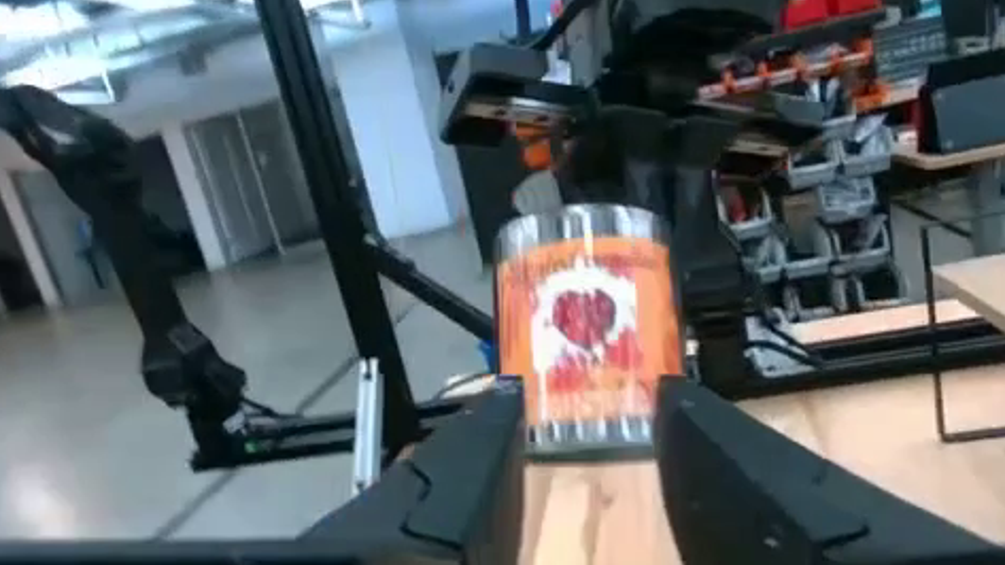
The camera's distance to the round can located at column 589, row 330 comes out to 24.3cm.
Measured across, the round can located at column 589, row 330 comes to 6.7cm.
